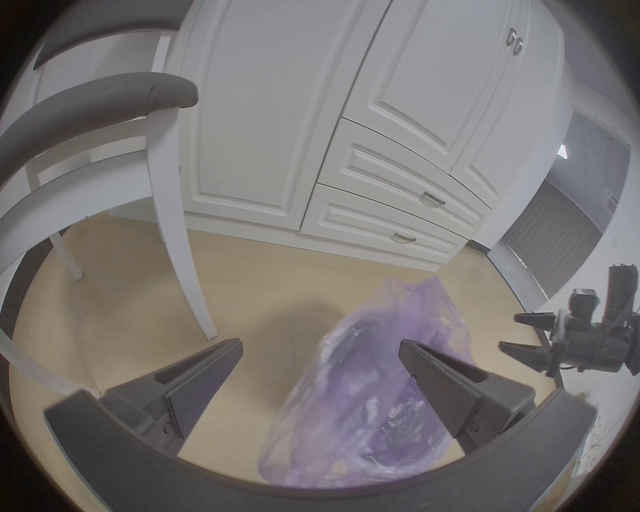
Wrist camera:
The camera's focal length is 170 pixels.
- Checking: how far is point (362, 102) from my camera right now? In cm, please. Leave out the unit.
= 31.9
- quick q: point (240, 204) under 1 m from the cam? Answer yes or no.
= Yes
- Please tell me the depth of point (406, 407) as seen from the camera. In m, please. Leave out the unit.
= 0.170
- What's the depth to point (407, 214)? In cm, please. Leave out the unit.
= 56.5
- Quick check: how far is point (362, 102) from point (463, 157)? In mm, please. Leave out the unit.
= 385
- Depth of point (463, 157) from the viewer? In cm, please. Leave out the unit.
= 41.6
